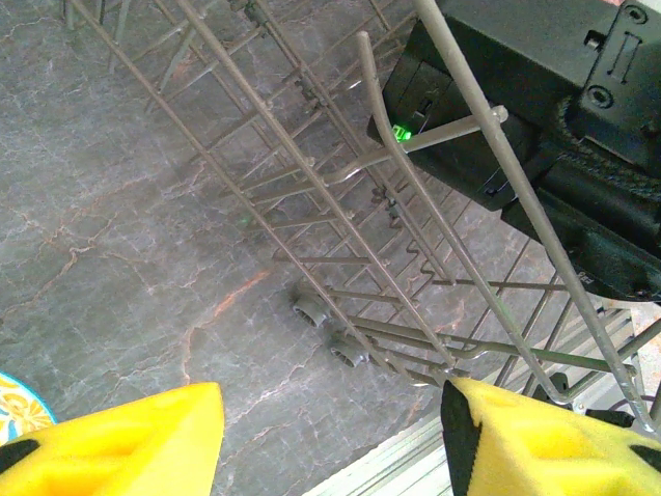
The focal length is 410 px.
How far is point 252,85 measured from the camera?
330mm

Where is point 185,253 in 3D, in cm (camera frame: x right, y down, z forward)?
(-10.7, 0.4, 29.8)

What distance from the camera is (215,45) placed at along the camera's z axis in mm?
150

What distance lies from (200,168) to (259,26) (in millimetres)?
132

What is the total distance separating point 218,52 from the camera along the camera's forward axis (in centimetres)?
15.1

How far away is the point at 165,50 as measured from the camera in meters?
0.295

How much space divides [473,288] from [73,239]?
39.0 centimetres

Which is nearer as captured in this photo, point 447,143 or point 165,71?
point 447,143

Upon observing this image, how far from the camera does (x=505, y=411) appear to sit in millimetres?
74

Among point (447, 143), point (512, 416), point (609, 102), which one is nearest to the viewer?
point (512, 416)

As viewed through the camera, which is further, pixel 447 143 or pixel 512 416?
pixel 447 143

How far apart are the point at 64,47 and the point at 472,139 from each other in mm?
270

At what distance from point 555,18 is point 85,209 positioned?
0.898 feet

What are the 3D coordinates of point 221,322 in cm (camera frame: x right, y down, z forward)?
(-8.3, 5.7, 31.1)

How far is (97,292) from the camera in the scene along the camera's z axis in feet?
0.879

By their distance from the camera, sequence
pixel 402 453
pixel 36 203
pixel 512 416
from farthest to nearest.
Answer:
1. pixel 402 453
2. pixel 36 203
3. pixel 512 416

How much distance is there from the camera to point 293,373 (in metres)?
0.342

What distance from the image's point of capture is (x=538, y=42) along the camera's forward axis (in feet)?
0.388

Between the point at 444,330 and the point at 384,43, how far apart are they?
30.0 centimetres

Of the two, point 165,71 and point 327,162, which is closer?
point 165,71

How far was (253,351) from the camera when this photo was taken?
32.4cm

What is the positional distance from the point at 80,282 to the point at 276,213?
0.491ft

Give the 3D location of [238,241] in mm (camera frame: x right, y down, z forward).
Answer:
(-73, -5, 320)
